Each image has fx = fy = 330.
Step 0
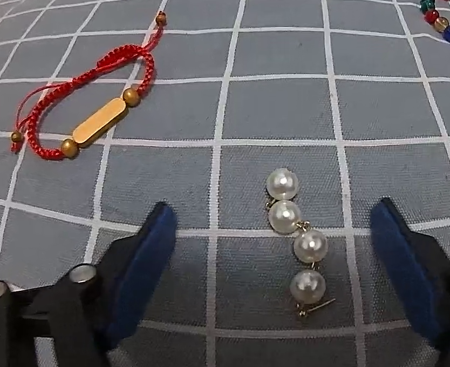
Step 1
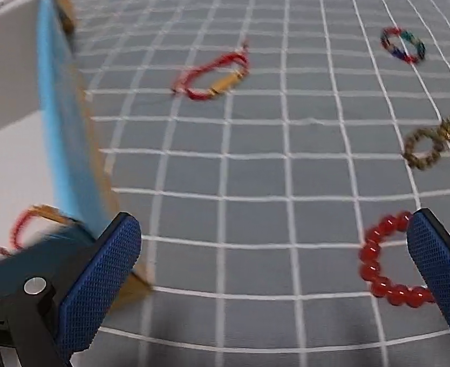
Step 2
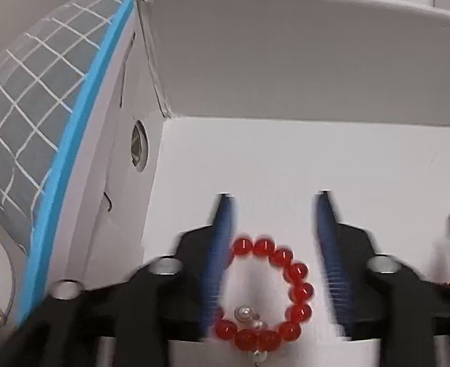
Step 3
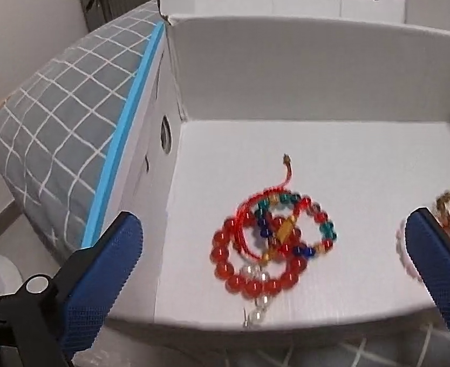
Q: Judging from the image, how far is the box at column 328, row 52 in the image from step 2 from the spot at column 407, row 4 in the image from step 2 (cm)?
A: About 6.4 centimeters apart.
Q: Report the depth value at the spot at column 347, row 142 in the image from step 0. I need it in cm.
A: 12.8 centimeters from the camera.
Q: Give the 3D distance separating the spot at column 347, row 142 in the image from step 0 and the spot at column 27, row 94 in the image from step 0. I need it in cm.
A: It's about 16.9 centimeters.
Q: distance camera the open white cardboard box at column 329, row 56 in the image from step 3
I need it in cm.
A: Estimated at 27.4 centimeters.
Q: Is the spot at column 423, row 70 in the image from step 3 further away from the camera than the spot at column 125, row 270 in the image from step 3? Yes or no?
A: Yes
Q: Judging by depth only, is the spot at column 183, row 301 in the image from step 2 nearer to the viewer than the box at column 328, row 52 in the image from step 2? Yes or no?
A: Yes
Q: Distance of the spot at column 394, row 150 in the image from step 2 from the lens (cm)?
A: The camera is 25.4 centimeters from the spot at column 394, row 150 in the image from step 2.
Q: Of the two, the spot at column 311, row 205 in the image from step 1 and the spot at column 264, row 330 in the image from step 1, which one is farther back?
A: The spot at column 311, row 205 in the image from step 1 lies farther out.
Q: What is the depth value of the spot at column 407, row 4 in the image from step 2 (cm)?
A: I'd estimate 16.5 centimeters.
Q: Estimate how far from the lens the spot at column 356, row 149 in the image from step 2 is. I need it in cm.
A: It's 25.5 centimeters away.
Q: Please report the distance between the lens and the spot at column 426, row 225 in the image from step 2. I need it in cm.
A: Close to 22.1 centimeters.
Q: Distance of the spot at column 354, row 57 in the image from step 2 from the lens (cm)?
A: That's 20.7 centimeters.
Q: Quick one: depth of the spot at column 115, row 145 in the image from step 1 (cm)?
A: 28.3 centimeters from the camera.
